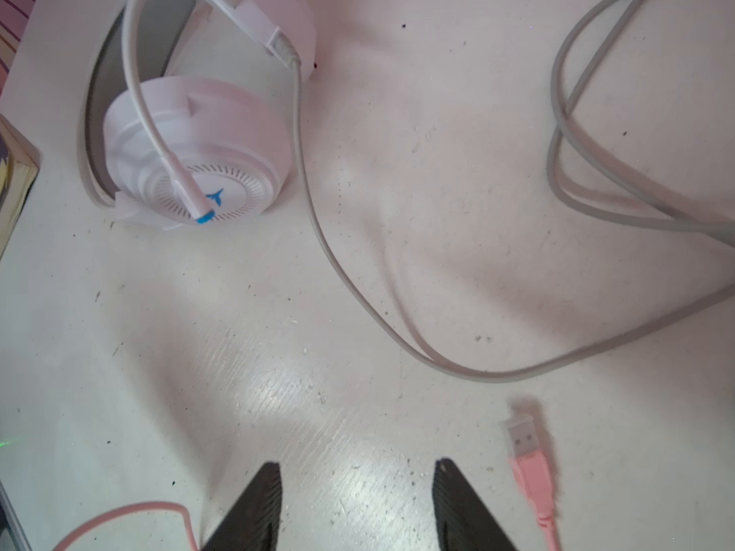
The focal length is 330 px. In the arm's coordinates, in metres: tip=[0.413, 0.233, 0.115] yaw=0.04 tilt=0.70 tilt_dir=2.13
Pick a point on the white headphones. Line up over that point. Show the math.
White headphones: at (195, 147)
Where the gripper would land: (424, 404)
Gap right in the image ≈ -0.090 m
Gap up in the image ≈ 0.123 m
Image right, in the arm's axes = (cos(yaw), sin(yaw)) = (cos(0.04), sin(0.04)) = (0.999, 0.040)
Image up, in the arm's axes = (-sin(yaw), cos(yaw)) = (-0.040, 0.999)
Move = gap right × image right + gap up × image up = -0.090 × (0.999, 0.040) + 0.123 × (-0.040, 0.999) = (-0.095, 0.119) m
New position = tip + move = (0.413, 0.233) + (-0.095, 0.119) = (0.318, 0.352) m
Distance to move = √((-0.095)² + 0.119²) = 0.152 m
Lined up before the move (within 0.02 m)? 0.152 ≥ 0.02, so no
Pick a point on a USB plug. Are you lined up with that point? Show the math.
USB plug: at (526, 452)
Where the gripper would land: (424, 404)
Gap right in the image ≈ 0.050 m
Gap up in the image ≈ -0.015 m
Image right, in the arm's axes = (cos(yaw), sin(yaw)) = (cos(0.04), sin(0.04)) = (0.999, 0.040)
Image up, in the arm's axes = (-sin(yaw), cos(yaw)) = (-0.040, 0.999)
Move = gap right × image right + gap up × image up = 0.050 × (0.999, 0.040) + (-0.015) × (-0.040, 0.999) = (0.051, -0.013) m
New position = tip + move = (0.413, 0.233) + (0.051, -0.013) = (0.464, 0.220) m
Distance to move = √(0.051² + (-0.013)²) = 0.053 m
Lined up (within 0.02 m)? 0.053 ≥ 0.02, so no
